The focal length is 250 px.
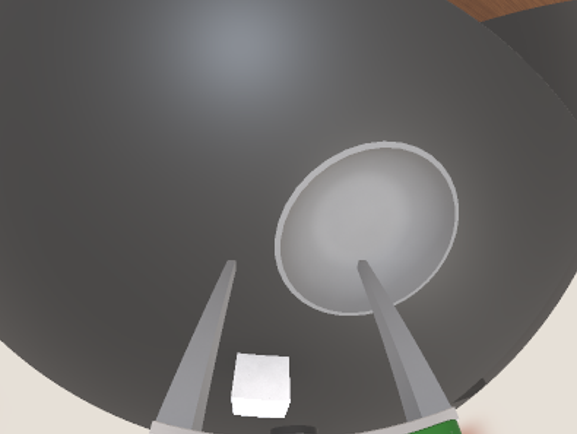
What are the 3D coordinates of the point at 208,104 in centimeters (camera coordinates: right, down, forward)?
(-4.6, -6.4, 12.6)

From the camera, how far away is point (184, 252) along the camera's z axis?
0.549ft

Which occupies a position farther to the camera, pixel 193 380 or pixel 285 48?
pixel 285 48

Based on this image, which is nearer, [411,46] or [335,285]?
[411,46]

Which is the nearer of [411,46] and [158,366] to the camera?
[411,46]

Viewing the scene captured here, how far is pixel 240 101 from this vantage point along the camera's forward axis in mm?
127

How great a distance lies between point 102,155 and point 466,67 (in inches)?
10.23

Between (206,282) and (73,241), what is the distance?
5.20 inches

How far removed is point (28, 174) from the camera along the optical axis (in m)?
0.135

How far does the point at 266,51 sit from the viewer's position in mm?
115

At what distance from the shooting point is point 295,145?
0.139 meters

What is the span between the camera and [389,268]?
164mm

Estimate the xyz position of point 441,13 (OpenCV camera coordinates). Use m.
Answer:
(0.104, -0.129, 0.101)

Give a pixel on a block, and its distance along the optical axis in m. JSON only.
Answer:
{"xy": [260, 386], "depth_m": 0.189}

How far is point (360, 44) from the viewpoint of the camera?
0.114 metres

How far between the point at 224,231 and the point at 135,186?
7.0 centimetres

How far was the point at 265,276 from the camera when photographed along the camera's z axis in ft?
0.584

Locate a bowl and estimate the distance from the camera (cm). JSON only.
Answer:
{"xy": [368, 222], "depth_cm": 15.8}

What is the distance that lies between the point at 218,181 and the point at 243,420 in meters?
0.402
